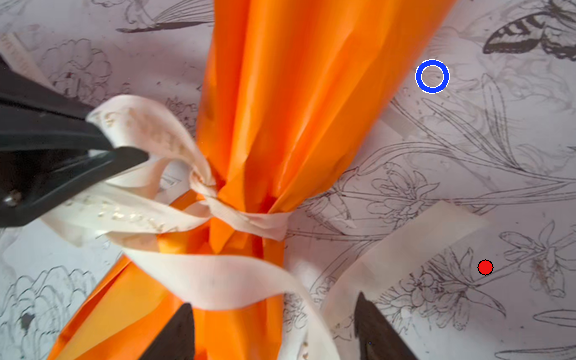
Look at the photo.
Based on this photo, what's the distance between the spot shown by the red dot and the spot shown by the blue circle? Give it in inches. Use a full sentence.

The 3D distance between the spot shown by the red dot and the spot shown by the blue circle comes to 4.8 inches.

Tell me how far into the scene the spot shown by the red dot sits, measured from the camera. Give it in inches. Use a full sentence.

From the look of it, the spot shown by the red dot is 7.1 inches from the camera.

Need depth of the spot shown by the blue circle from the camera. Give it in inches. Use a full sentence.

Seen from the camera, the spot shown by the blue circle lies at a depth of 7.9 inches.

